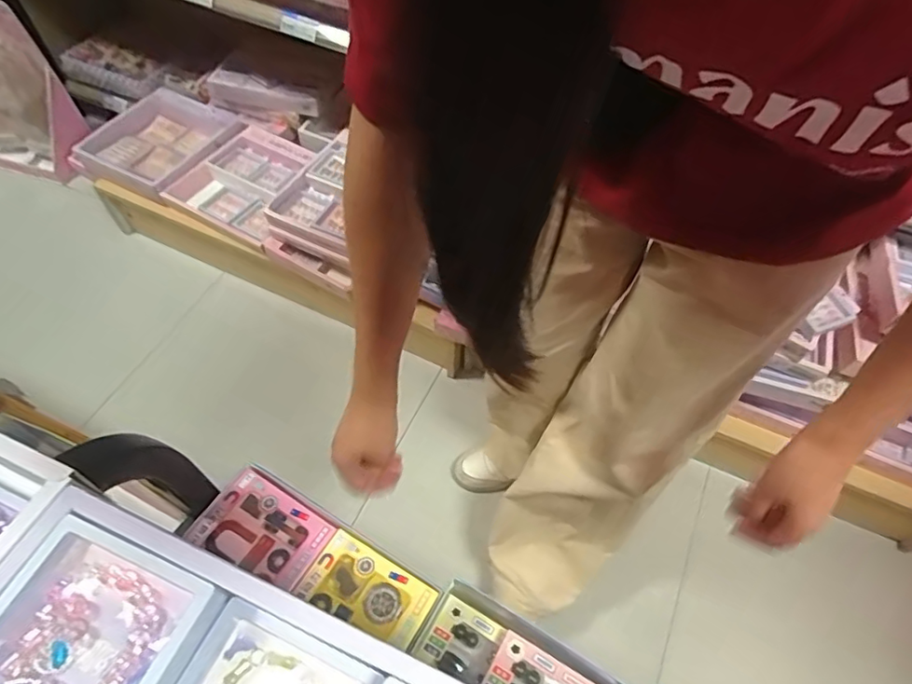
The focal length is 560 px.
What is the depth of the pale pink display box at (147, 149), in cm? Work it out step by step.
Edge pixels: (72, 159), (245, 123)
True span ≈ 38.5 cm
Span in the image = sqrt((245 - 72)^2 + (159 - 123)^2) = 177 px
Depth = focal length * true span / span in the image = 560 * 38.5 / 177 = 121.8 cm
